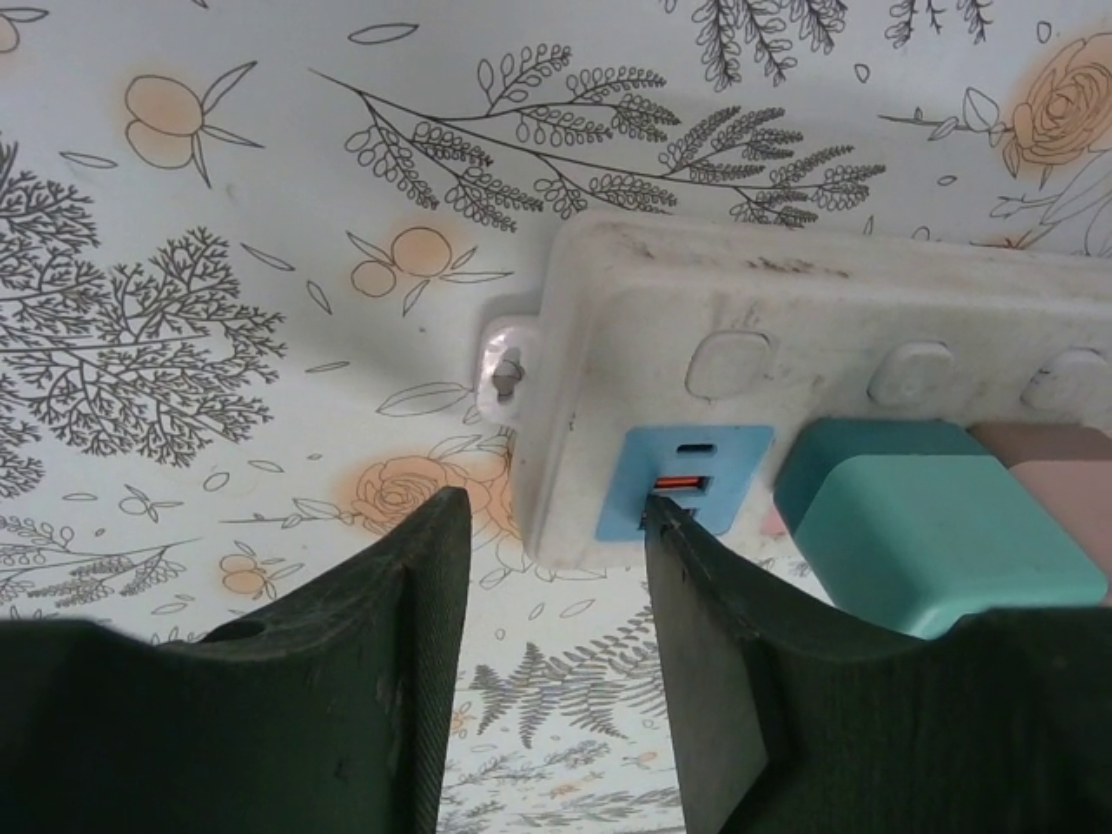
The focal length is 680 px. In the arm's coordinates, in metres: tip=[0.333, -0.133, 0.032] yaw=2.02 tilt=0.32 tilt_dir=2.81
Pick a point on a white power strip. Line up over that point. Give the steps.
White power strip: pixel (673, 322)
Spot straight below the gripper: (555, 504)
Offset right in the picture ~ 0.020 m
Offset up in the picture ~ 0.047 m
Picture right, in the arm's axes = (cos(yaw), sin(yaw)) = (cos(2.02), sin(2.02)) = (-0.434, 0.901)
Picture up, in the arm's axes = (-sin(yaw), cos(yaw)) = (-0.901, -0.434)
Move = offset right * picture right + offset up * picture up = 0.020 * (-0.434, 0.901) + 0.047 * (-0.901, -0.434) = (-0.051, -0.002) m
Goal = tip + move = (0.333, -0.133) + (-0.051, -0.002) = (0.282, -0.135) m
Distance to move = sqrt((-0.051)**2 + (-0.002)**2) = 0.051 m
Already lined up (within 0.02 m)? 0.051 >= 0.02, so no
